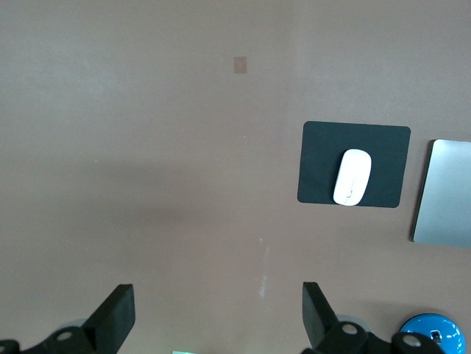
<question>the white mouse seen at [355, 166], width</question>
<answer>I'd say 5.6 cm.</answer>
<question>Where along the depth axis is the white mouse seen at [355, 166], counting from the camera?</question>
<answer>Its depth is about 54.3 cm.</answer>
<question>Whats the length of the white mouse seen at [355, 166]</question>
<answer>It's 11.0 cm long.</answer>
